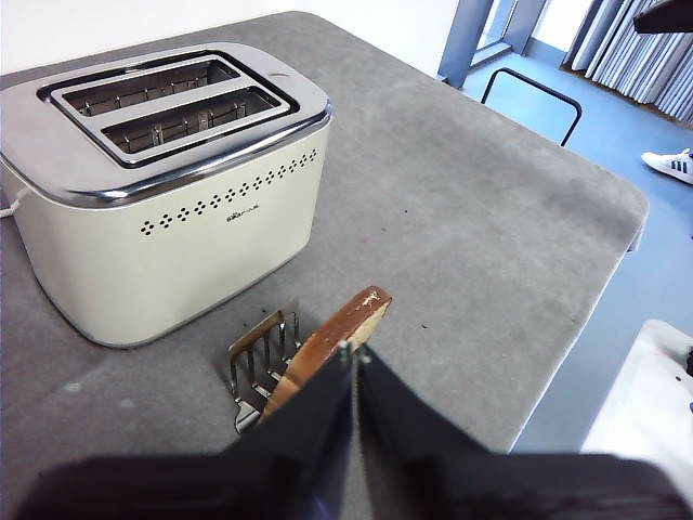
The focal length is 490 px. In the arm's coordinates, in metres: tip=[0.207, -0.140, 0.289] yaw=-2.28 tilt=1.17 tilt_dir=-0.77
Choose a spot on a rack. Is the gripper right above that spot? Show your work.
Rack: pixel (261, 359)
Where the gripper would land: below the picture
Offset right in the picture: about -0.043 m
Offset up in the picture: about 0.186 m
Picture right, in the arm's axes = (cos(yaw), sin(yaw)) = (cos(-2.28), sin(-2.28)) = (-0.651, -0.759)
Picture up, in the arm's axes = (-sin(yaw), cos(yaw)) = (0.759, -0.651)
Move = offset right * picture right + offset up * picture up = -0.043 * (-0.651, -0.759) + 0.186 * (0.759, -0.651) = (0.169, -0.088) m
Goal = tip + move = (0.207, -0.140) + (0.169, -0.088) = (0.376, -0.228) m
Length of the move = sqrt(0.169^2 + (-0.088)^2) = 0.191 m
Lined up (within 0.02 m)? 0.191 >= 0.02, so no
